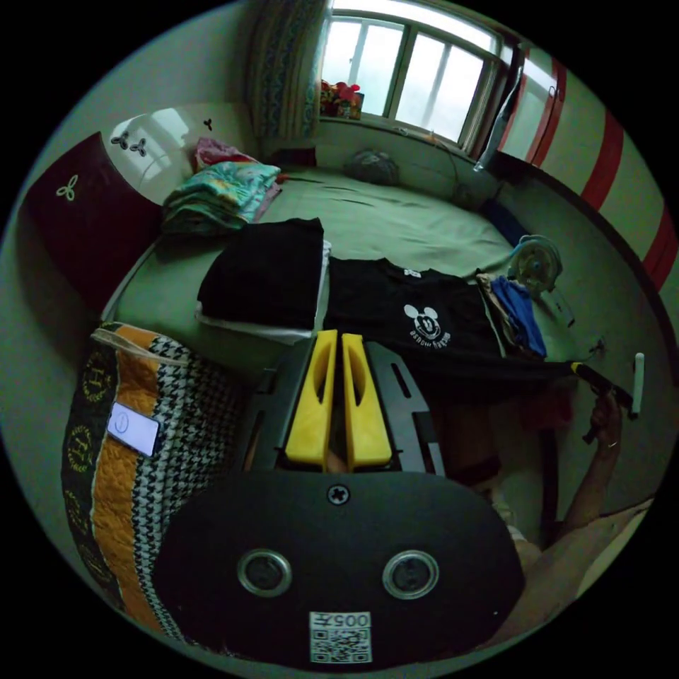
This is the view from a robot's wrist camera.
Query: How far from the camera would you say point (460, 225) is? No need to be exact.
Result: 1216 millimeters
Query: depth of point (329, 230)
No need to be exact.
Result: 842 millimeters
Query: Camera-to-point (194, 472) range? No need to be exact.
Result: 418 millimeters
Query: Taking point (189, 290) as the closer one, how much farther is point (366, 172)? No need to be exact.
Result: 816 millimeters
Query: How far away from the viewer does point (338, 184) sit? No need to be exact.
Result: 1240 millimeters
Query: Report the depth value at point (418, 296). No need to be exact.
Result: 708 millimeters
